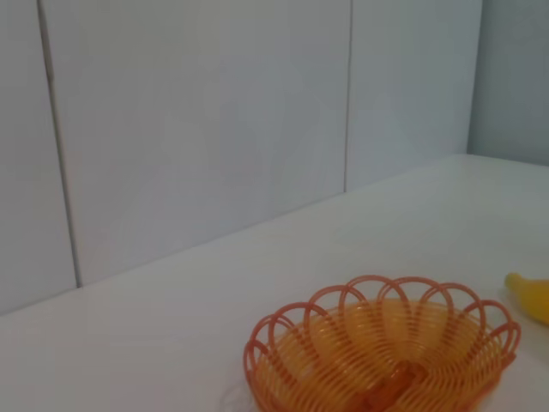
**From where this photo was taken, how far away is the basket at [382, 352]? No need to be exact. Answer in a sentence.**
I'd estimate 346 mm.

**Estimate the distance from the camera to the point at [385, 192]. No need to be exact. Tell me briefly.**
Estimated at 728 mm.

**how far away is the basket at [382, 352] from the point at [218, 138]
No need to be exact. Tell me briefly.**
About 279 mm.

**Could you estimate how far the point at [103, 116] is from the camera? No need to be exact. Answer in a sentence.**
It's roughly 434 mm from the lens.

